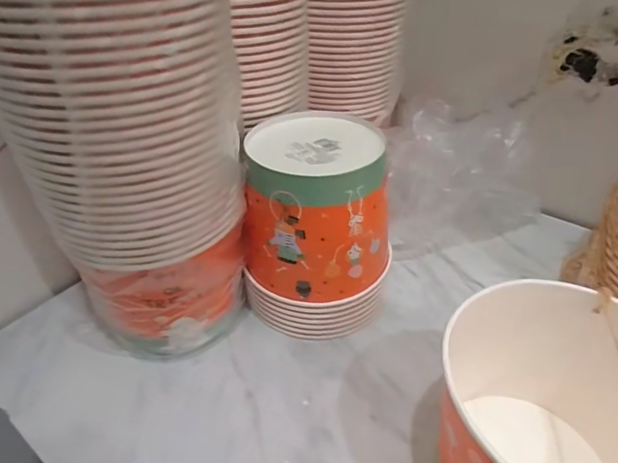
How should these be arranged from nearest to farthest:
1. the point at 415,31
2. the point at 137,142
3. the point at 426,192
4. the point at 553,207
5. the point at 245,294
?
1. the point at 137,142
2. the point at 245,294
3. the point at 426,192
4. the point at 553,207
5. the point at 415,31

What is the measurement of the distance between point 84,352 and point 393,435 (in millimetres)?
320

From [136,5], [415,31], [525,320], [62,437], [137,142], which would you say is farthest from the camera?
[415,31]

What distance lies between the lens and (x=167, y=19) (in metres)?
0.248

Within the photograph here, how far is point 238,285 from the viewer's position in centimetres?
44.6

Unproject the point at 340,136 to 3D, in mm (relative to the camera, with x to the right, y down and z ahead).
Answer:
(31, -93, 425)

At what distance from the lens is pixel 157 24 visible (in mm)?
245

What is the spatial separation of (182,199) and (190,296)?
0.322ft

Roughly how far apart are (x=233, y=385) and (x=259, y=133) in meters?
0.243

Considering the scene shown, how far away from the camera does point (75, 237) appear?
0.328 m

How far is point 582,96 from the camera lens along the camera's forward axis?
1.704 feet

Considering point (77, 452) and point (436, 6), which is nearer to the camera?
point (77, 452)

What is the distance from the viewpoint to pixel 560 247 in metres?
0.539

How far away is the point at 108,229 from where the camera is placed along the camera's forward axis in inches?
12.56

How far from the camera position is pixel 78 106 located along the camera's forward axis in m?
0.253

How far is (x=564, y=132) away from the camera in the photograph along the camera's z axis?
0.546 metres

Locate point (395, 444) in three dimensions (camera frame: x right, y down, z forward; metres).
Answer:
(0.072, 0.179, 0.365)

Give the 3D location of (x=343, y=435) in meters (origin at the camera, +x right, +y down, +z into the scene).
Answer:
(0.030, 0.174, 0.370)

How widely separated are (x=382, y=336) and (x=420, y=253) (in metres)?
0.149

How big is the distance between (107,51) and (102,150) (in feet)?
0.213

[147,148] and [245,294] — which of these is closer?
[147,148]

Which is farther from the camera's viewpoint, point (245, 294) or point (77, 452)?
point (245, 294)

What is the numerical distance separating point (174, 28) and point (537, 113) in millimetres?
483
